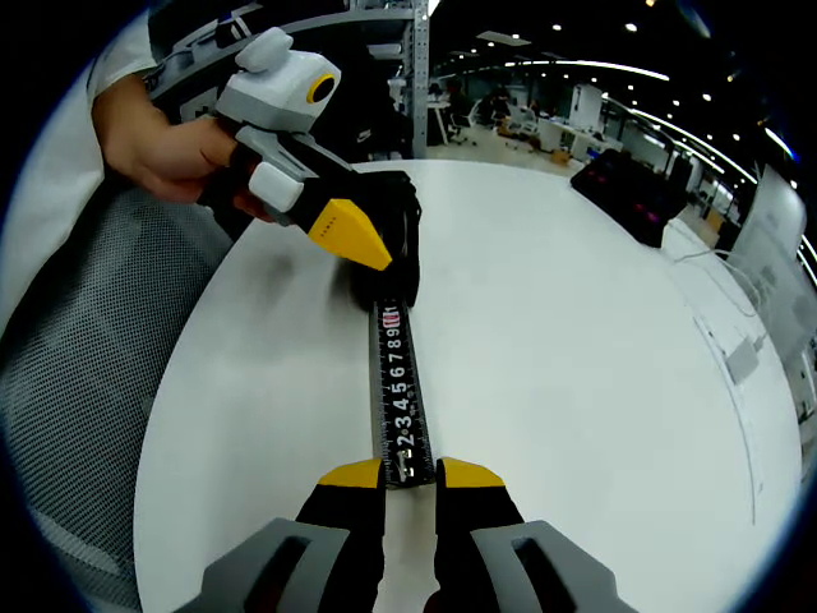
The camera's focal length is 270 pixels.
How broad is the black tape measure? Use a full sentence. To grasp the black tape measure, the gripper must open about 2.5 cm.
